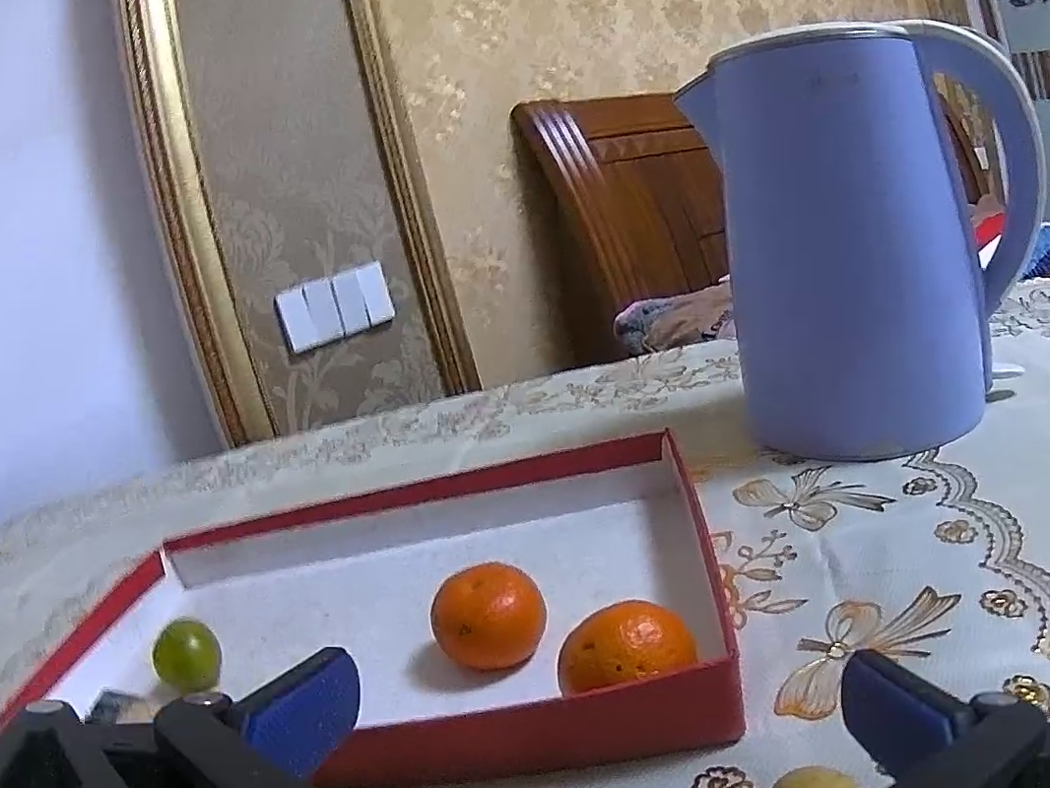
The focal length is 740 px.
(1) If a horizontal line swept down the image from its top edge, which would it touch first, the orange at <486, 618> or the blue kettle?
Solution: the blue kettle
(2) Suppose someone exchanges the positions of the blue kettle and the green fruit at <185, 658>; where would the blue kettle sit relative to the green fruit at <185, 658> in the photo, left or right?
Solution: left
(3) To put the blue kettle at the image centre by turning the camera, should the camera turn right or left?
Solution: right
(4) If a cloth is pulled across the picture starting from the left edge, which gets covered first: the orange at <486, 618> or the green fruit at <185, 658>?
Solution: the green fruit
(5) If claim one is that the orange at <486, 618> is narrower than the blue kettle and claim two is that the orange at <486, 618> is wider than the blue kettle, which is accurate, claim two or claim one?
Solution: claim one
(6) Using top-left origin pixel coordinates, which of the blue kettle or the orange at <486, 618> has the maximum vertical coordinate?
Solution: the orange
